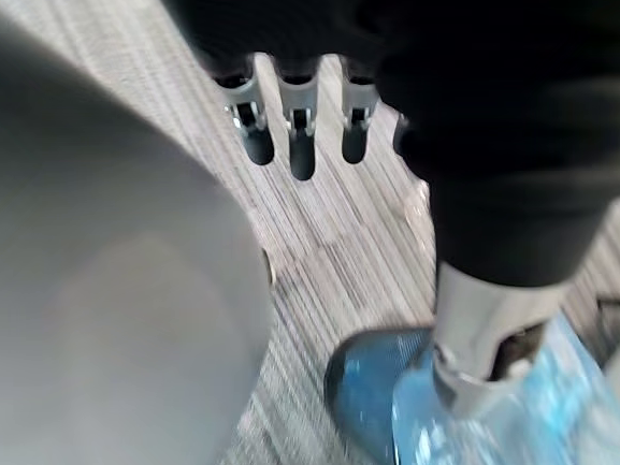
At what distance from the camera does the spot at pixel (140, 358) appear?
approximately 4.2 inches
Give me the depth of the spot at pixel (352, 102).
approximately 5.4 inches
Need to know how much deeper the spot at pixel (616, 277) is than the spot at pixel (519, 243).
approximately 29.1 inches
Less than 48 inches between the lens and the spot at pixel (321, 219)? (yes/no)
yes
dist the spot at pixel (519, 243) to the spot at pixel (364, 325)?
approximately 20.2 inches
